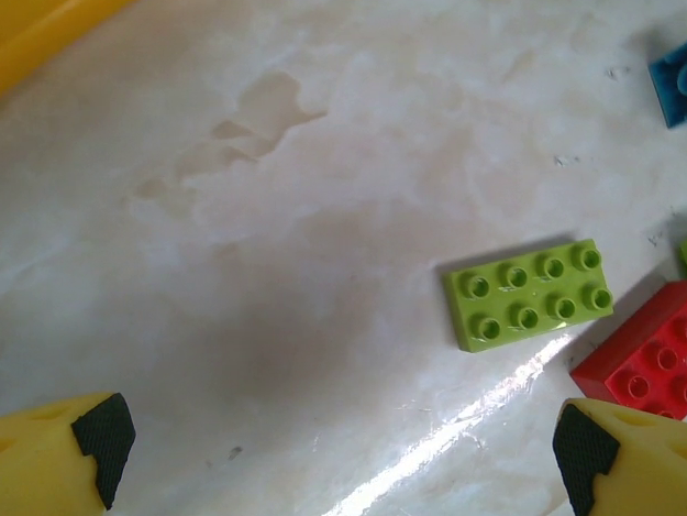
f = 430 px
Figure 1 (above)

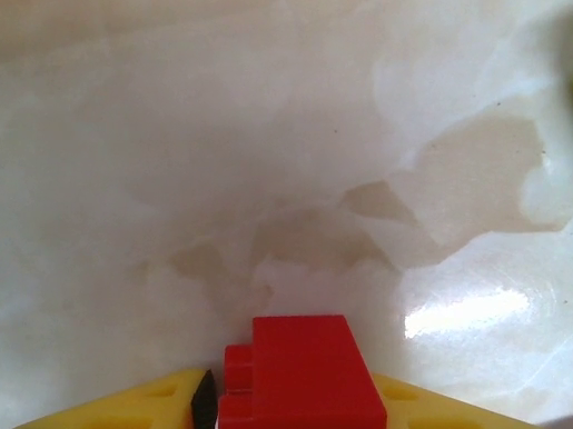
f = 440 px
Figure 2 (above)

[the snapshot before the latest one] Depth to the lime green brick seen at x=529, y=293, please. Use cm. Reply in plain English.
It's roughly 16.8 cm from the lens.
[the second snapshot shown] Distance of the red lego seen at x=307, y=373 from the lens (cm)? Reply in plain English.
Somewhere near 7.1 cm.
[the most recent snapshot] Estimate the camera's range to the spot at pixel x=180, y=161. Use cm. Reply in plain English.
Its depth is about 8.1 cm.
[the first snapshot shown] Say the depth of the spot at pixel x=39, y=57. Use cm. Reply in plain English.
It's 13.6 cm away.
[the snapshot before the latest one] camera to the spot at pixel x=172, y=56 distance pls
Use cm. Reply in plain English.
Roughly 16.8 cm from the viewpoint.
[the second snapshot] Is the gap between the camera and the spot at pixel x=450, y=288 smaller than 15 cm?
Yes.
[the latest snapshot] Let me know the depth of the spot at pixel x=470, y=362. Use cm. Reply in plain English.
About 9.7 cm.
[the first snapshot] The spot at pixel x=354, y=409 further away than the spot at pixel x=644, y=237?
No.
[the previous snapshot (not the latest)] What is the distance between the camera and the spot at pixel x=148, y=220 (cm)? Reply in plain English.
About 16.0 cm.
